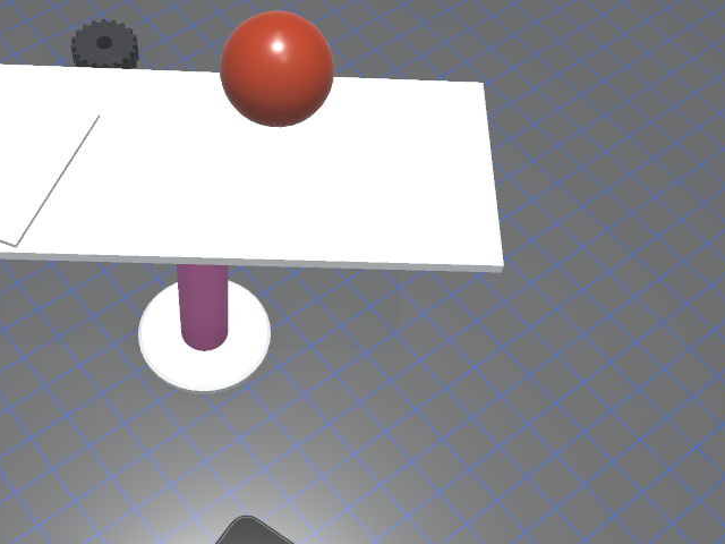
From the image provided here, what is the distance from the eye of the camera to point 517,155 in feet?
2.729

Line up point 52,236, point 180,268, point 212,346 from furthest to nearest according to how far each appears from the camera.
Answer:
point 212,346, point 180,268, point 52,236

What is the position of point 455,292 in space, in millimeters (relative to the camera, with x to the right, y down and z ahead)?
(61, 14, 764)

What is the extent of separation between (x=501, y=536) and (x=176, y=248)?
266 mm

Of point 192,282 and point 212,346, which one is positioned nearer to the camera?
point 192,282

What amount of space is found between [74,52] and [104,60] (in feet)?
0.075

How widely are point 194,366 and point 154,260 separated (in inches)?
6.70

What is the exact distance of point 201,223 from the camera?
558mm

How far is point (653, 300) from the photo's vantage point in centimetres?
77.5

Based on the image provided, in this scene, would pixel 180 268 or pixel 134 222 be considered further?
pixel 180 268

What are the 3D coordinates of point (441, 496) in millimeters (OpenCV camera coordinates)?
(46, 132, 685)

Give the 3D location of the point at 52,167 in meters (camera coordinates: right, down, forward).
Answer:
(-0.150, -0.051, 0.564)

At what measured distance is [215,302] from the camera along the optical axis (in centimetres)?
67.1

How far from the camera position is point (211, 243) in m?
0.552

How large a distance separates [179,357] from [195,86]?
18.4cm

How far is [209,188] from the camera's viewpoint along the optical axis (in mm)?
570

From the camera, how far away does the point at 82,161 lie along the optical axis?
571 mm

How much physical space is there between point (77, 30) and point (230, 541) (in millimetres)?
396

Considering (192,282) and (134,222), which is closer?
(134,222)

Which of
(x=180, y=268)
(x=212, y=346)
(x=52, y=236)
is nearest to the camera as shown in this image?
(x=52, y=236)

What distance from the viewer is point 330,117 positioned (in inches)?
23.68

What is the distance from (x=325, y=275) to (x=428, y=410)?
0.114 metres

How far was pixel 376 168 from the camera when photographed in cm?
58.6
